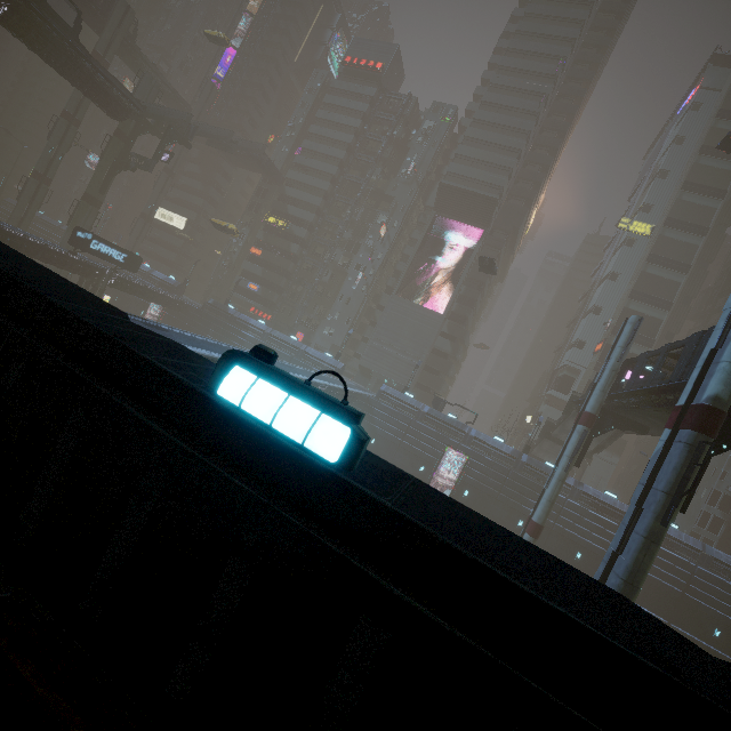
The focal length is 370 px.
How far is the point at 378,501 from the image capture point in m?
2.37

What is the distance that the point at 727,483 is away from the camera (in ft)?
151

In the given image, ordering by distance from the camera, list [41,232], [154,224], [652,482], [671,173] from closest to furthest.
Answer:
[652,482] → [671,173] → [41,232] → [154,224]

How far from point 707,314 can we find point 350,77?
72980mm

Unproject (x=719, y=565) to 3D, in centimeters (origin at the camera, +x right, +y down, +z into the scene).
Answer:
(3352, 1901, 3466)

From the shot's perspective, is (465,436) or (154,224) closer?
(465,436)

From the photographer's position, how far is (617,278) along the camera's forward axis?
57781 mm

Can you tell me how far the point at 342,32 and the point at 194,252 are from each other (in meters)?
55.4

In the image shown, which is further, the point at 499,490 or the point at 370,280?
the point at 370,280

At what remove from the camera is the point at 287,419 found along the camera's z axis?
2568 mm

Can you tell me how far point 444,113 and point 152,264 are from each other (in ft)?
201

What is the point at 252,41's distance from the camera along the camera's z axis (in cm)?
7488

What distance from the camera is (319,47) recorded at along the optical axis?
2936 inches

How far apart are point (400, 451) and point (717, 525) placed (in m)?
41.2

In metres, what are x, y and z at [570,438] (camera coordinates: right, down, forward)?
(15.65, 5.54, 27.91)

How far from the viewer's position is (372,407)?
148 feet

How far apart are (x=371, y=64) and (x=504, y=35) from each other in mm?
23614

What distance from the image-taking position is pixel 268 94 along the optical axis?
74500 mm

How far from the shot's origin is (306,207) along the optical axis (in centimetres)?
6338

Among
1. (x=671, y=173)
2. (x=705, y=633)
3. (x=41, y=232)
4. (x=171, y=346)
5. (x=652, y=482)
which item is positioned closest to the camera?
(x=171, y=346)

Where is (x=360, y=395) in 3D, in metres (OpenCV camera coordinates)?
(-0.63, 3.72, 44.94)

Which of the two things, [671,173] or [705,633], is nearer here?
[705,633]

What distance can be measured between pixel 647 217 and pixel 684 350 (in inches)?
2037
